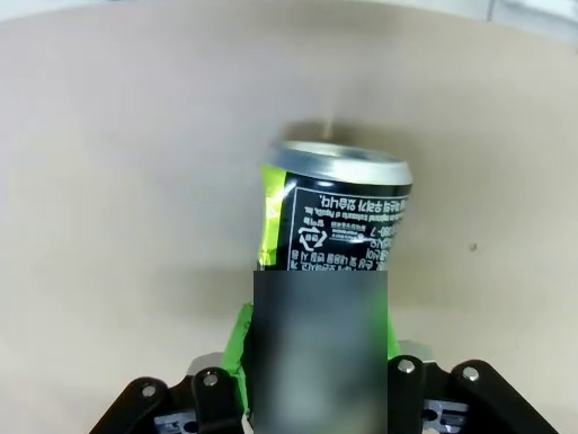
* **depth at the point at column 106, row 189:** 15.9cm.
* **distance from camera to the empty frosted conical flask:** Not in frame.
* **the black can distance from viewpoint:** 12.2cm.
